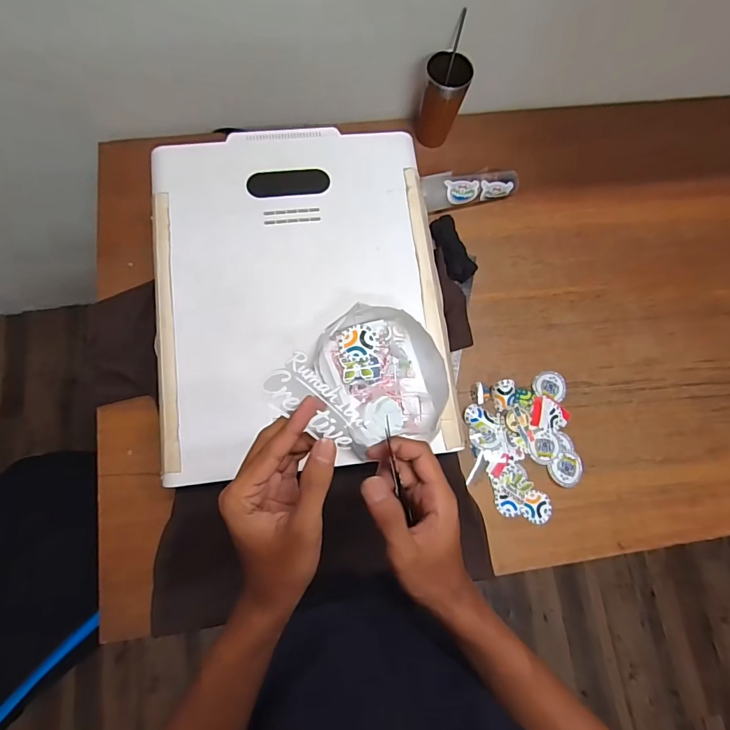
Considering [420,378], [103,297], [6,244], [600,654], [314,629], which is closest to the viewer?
[314,629]

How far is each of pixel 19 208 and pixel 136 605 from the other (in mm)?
1605

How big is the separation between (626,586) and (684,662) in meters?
0.314

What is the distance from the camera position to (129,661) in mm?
1265

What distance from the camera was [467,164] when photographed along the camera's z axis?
0.892 meters

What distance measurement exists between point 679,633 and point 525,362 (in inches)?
54.41

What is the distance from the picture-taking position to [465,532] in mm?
682

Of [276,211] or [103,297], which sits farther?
[103,297]

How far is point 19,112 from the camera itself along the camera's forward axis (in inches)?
57.21

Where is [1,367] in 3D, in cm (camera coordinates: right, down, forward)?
(-131.5, 1.1, 149.2)

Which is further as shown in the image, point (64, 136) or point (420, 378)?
point (64, 136)

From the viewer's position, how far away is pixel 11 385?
1475 millimetres

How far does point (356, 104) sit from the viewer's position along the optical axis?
1.037 metres

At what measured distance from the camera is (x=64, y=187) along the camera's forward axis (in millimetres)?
1639

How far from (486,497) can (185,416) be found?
50.0 cm

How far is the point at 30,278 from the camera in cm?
163.8

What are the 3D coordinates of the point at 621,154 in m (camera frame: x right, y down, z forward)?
(0.559, -0.459, 0.955)

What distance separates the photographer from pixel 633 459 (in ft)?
2.528

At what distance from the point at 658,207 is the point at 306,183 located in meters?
0.724

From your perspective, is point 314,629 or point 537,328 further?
point 537,328

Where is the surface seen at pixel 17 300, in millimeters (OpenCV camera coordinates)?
(-1351, -250, 1614)

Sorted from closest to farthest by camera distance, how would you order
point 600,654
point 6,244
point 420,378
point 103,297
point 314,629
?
point 314,629 < point 420,378 < point 103,297 < point 600,654 < point 6,244

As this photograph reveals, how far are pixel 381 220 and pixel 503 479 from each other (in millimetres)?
471
